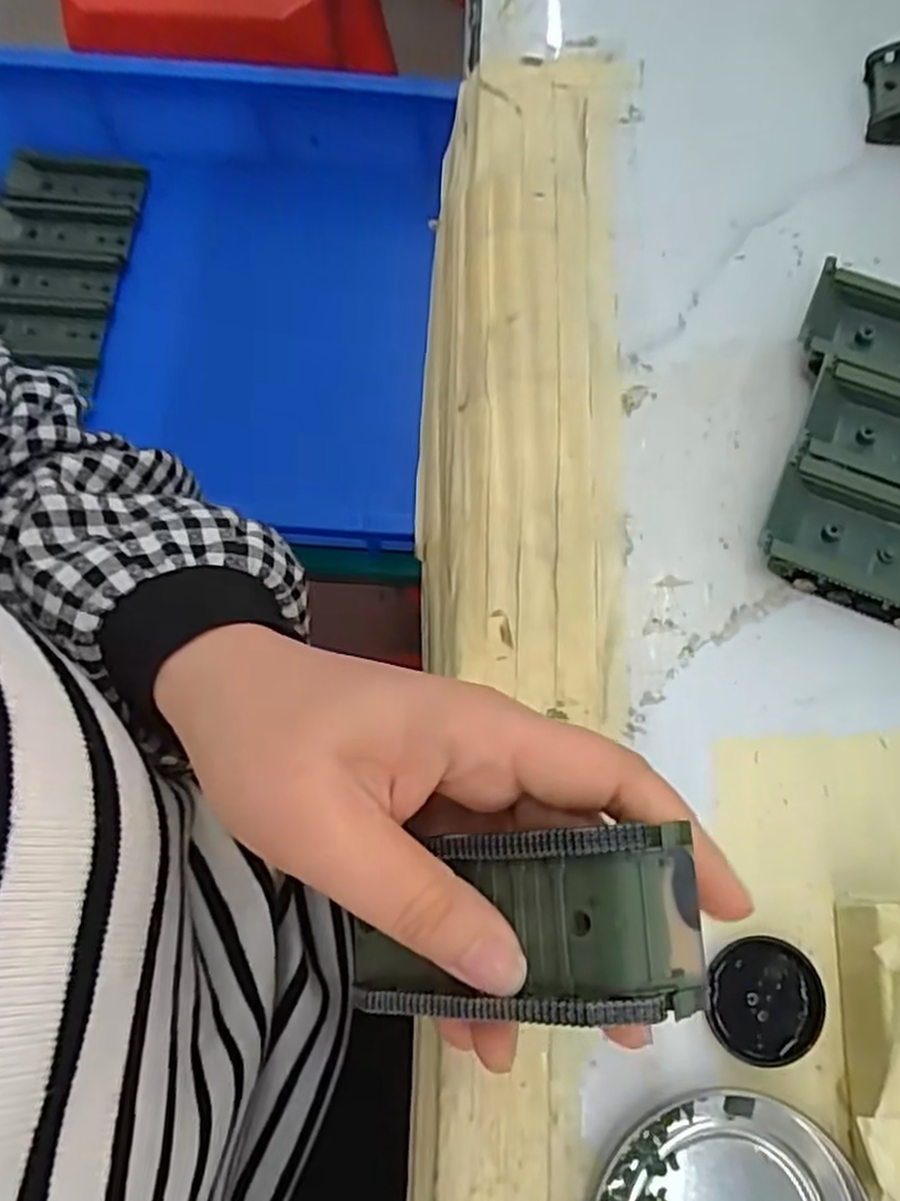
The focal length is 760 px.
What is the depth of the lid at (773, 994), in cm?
23.1
